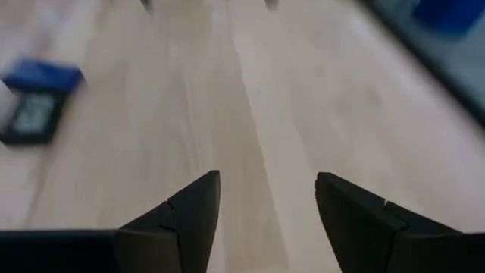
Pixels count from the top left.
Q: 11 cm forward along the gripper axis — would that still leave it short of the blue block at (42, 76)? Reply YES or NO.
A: YES
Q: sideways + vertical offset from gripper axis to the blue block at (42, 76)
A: Approximately 21.6 cm to the left and 2.8 cm up.
